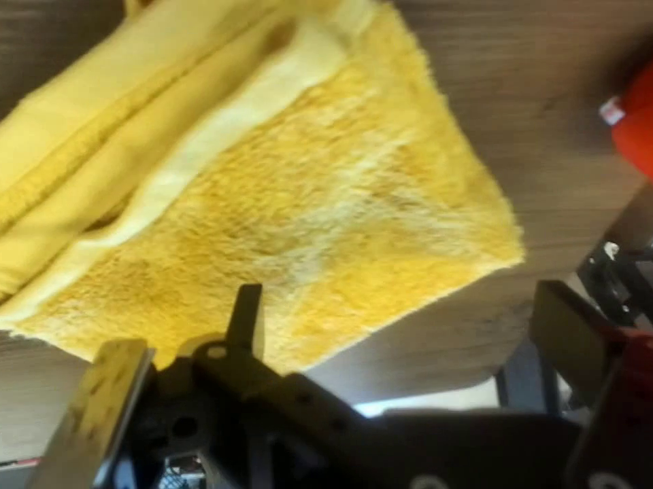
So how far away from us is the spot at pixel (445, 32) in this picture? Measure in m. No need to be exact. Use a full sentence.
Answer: Looking through the camera, the spot at pixel (445, 32) is about 0.15 m away.
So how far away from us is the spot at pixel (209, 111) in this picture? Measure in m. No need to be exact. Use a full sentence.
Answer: Looking through the camera, the spot at pixel (209, 111) is about 0.13 m away.
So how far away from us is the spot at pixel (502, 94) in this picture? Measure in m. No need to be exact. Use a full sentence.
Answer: Looking through the camera, the spot at pixel (502, 94) is about 0.17 m away.
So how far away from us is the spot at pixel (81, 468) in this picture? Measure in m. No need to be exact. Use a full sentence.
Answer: Looking through the camera, the spot at pixel (81, 468) is about 0.08 m away.
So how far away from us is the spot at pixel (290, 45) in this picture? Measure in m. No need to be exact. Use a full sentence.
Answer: Looking through the camera, the spot at pixel (290, 45) is about 0.11 m away.
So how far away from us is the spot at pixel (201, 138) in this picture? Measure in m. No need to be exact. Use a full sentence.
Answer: Looking through the camera, the spot at pixel (201, 138) is about 0.13 m away.
